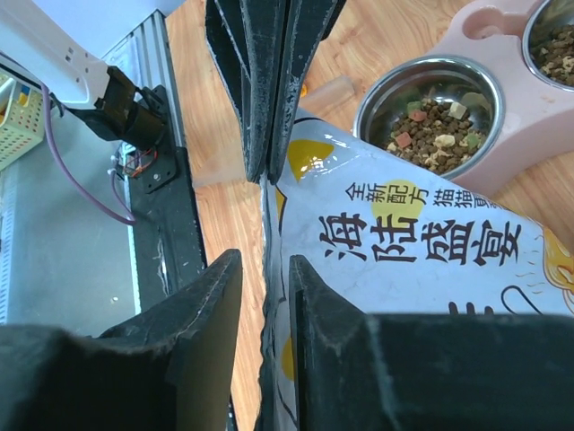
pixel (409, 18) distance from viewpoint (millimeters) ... 461
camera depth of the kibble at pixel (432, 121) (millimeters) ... 385
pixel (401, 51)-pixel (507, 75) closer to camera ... pixel (507, 75)
